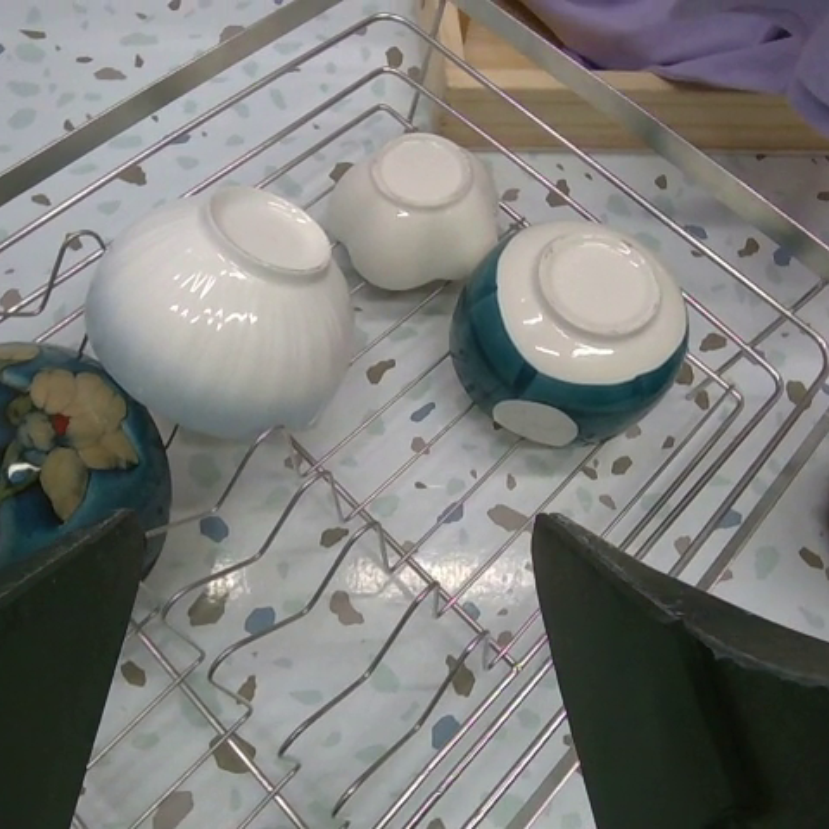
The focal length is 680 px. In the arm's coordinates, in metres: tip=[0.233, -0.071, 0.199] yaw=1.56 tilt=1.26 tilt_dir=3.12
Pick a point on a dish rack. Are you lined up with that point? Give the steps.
Dish rack: at (346, 556)
Going straight down, the gripper lands at: (330, 632)
Gap right in the image ~ 0.007 m
Gap up in the image ~ 0.037 m
Image right, in the arm's axes = (cos(yaw), sin(yaw)) = (cos(1.56), sin(1.56)) = (0.011, 1.000)
Image up, in the arm's axes = (-sin(yaw), cos(yaw)) = (-1.000, 0.011)
Move = gap right * image right + gap up * image up = 0.007 * (0.011, 1.000) + 0.037 * (-1.000, 0.011) = (-0.037, 0.007) m
Goal = tip + move = (0.233, -0.071) + (-0.037, 0.007) = (0.196, -0.064) m
Length of the move = sqrt((-0.037)**2 + 0.007**2) = 0.038 m
Lined up (within 0.02 m)? 0.038 >= 0.02, so no
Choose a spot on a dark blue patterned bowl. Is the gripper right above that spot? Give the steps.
Dark blue patterned bowl: at (4, 448)
Going straight down, the gripper lands at: (330, 632)
Gap right in the image ~ -0.109 m
Gap up in the image ~ 0.043 m
Image right, in the arm's axes = (cos(yaw), sin(yaw)) = (cos(1.56), sin(1.56)) = (0.011, 1.000)
Image up, in the arm's axes = (-sin(yaw), cos(yaw)) = (-1.000, 0.011)
Move = gap right * image right + gap up * image up = -0.109 * (0.011, 1.000) + 0.043 * (-1.000, 0.011) = (-0.044, -0.109) m
Goal = tip + move = (0.233, -0.071) + (-0.044, -0.109) = (0.189, -0.180) m
Length of the move = sqrt((-0.044)**2 + (-0.109)**2) = 0.118 m
Lined up (within 0.02 m)? 0.118 >= 0.02, so no
